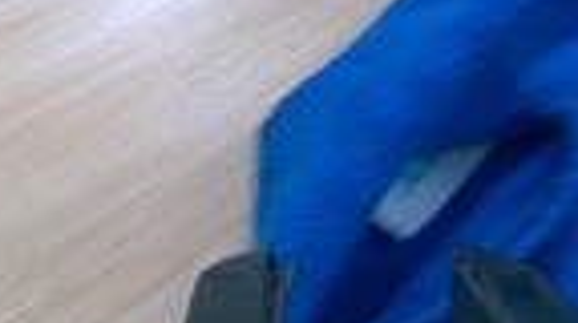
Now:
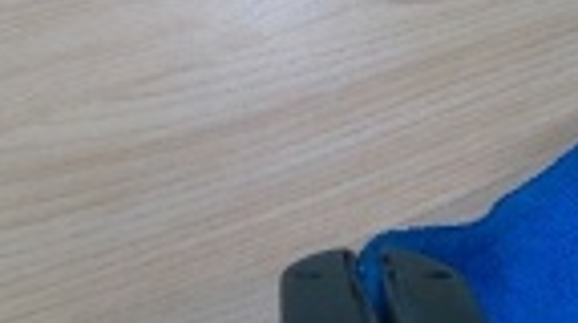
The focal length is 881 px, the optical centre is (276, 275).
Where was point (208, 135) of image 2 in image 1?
out of view
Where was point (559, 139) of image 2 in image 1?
out of view
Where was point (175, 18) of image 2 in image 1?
out of view
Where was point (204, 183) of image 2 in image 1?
out of view
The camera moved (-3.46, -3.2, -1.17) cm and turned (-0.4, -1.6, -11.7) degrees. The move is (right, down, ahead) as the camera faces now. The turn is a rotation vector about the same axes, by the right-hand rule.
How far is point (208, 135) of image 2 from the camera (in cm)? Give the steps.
In image 1: out of view, so can't triangulate
Depth ≈ 21.0 cm
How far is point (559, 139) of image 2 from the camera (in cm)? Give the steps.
In image 1: out of view, so can't triangulate
Depth ≈ 21.9 cm
